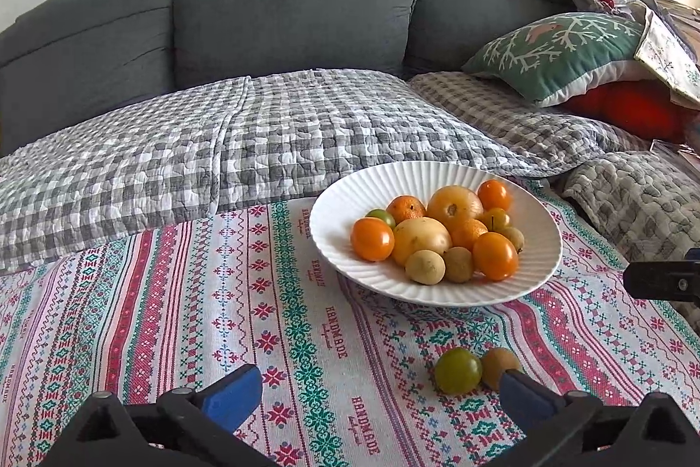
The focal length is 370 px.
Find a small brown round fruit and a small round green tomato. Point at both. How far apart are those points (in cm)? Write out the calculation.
Small brown round fruit: at (497, 360), depth ≈ 22.2 cm
Small round green tomato: at (459, 371), depth ≈ 21.6 cm
Offset in the image plane ≈ 2.7 cm
Depth offset = 22.2 - 21.6 = 0.6 cm
Distance = √(offset in the image plane² + depth offset²) = √(2.7² + 0.6²) = 2.8 cm
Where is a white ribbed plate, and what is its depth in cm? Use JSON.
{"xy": [368, 189], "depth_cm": 35.6}
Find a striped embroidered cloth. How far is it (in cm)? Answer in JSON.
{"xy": [141, 315], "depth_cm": 26.3}
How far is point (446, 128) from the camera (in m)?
0.435
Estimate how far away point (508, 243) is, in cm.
25.7
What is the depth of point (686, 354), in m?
0.231
